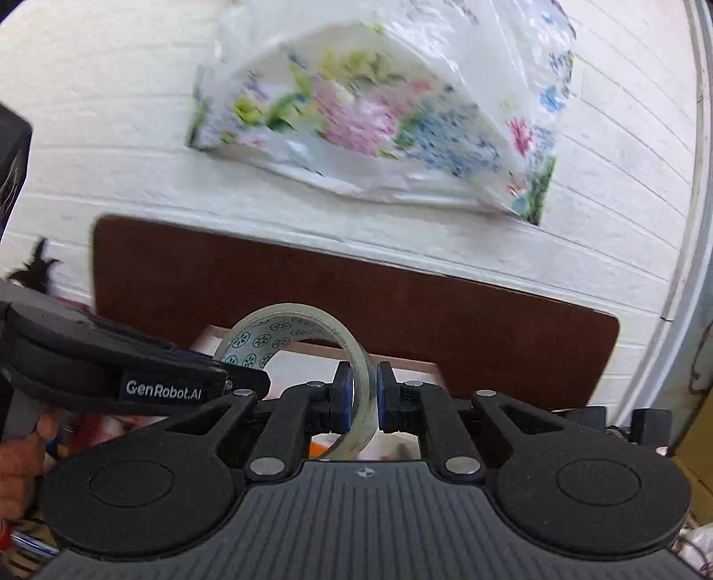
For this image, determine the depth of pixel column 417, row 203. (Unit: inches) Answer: 15.5in or so.
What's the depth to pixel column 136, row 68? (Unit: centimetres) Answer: The depth is 30.4cm.
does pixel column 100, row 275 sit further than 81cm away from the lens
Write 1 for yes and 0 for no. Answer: 0
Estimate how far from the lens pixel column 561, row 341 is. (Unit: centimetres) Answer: Roughly 44.8cm from the viewpoint.
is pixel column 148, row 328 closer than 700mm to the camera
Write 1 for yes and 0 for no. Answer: 1
